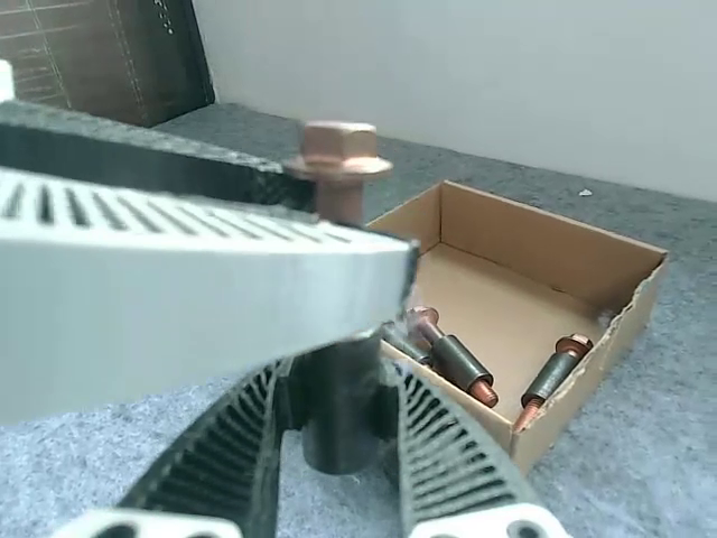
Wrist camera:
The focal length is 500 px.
<question>When you look at this photo, can you tell me which of the two, the dark panel at (112, 56) or the cardboard box at (538, 241), is positioned farther away from the camera that took it?
Options: the cardboard box | the dark panel</question>
<answer>the dark panel</answer>
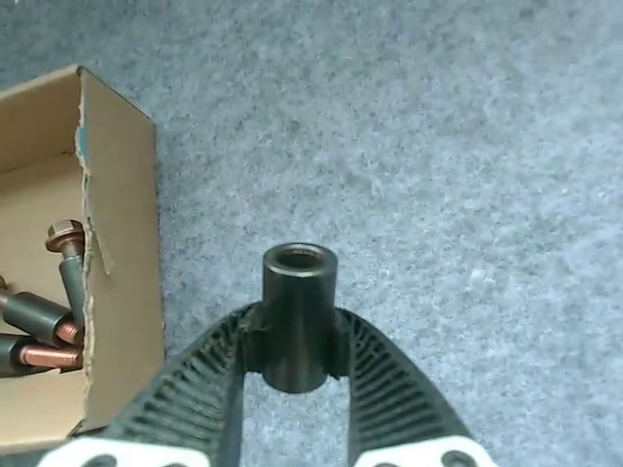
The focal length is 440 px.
<question>When you look at this photo, can you tell me which of the two, the point at (373, 53) or the upright black sleeve at (299, 293), is positioned farther away from the camera that took it?
Options: the point at (373, 53) | the upright black sleeve at (299, 293)</question>
<answer>the point at (373, 53)</answer>
